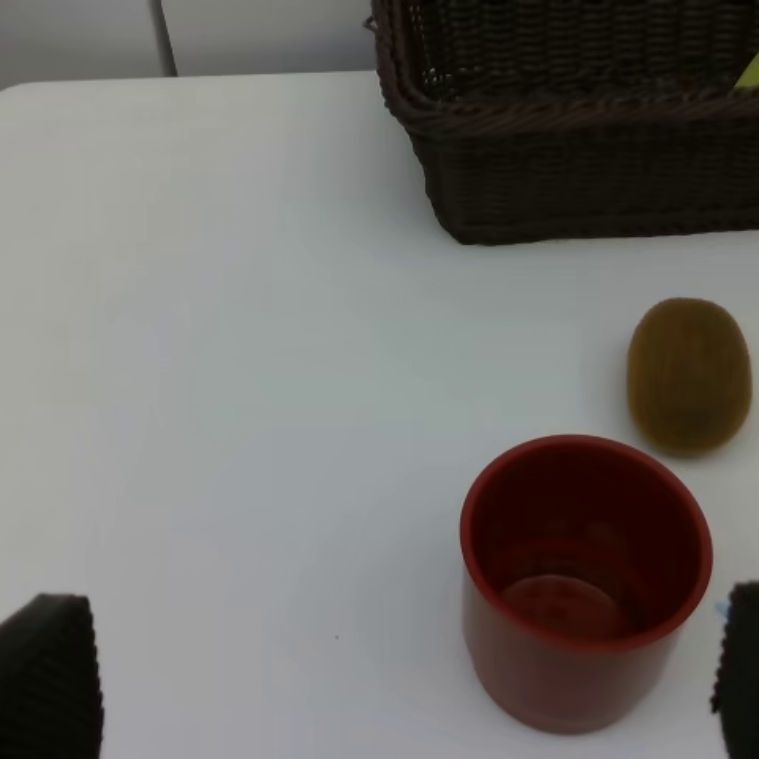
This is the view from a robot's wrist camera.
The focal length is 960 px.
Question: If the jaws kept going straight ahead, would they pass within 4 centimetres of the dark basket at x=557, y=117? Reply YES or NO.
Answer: NO

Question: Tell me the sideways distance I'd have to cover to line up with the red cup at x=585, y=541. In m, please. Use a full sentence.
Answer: The lateral offset of the red cup at x=585, y=541 from the gripper fingertips is 0.080 metres to the right.

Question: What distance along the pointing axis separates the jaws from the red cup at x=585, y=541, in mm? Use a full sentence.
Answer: For the fingertips to be even with the red cup at x=585, y=541, the arm must advance 231 millimetres.

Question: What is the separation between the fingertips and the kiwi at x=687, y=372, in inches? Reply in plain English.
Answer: Straight-line range from the fingertips to the kiwi at x=687, y=372: 13.7 inches.

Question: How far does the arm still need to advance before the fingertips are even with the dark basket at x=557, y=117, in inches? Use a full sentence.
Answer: The axial distance from the jaws to the dark basket at x=557, y=117 is 14.3 inches.

